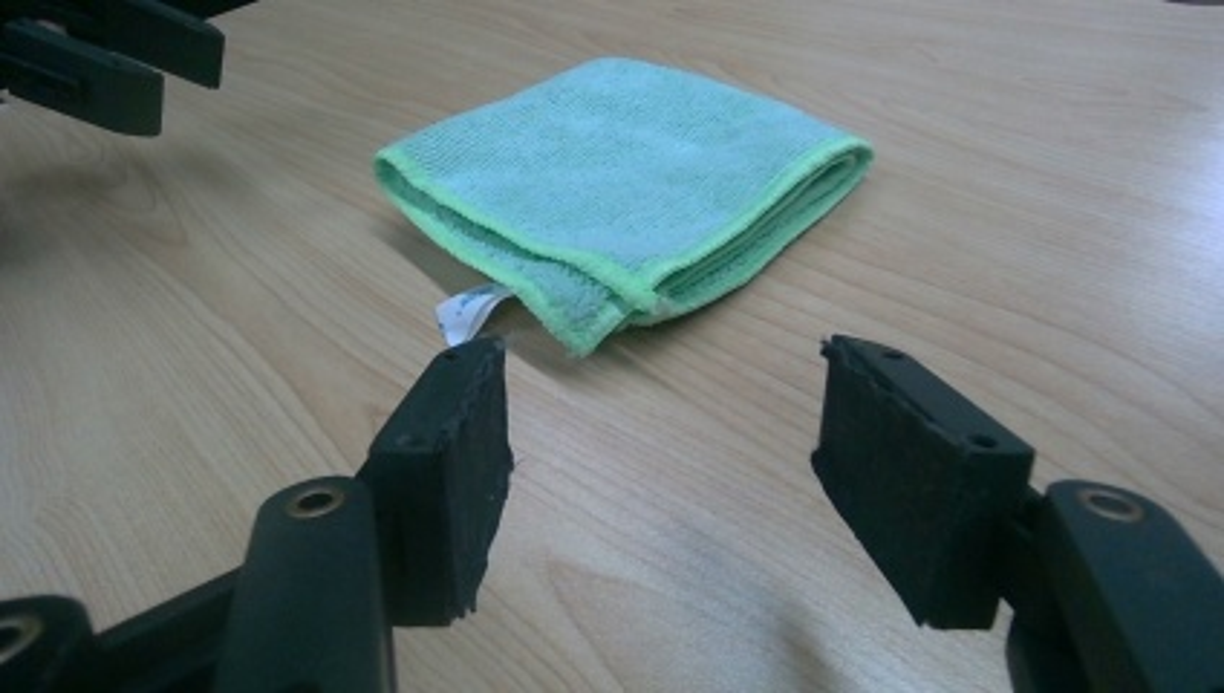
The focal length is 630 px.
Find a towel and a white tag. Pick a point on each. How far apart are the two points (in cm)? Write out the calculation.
Towel: at (619, 189), depth: about 20.5 cm
White tag: at (466, 310), depth: about 19.2 cm
Difference across the image: about 6.2 cm
Depth difference = 20.5 - 19.2 = 1.3 cm
Total distance = sqrt(difference across the image^2 + depth difference^2) = sqrt(6.2^2 + 1.3^2) = 6.3 cm
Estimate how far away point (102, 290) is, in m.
0.234
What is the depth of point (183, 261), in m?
0.241
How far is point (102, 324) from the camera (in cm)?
21.9
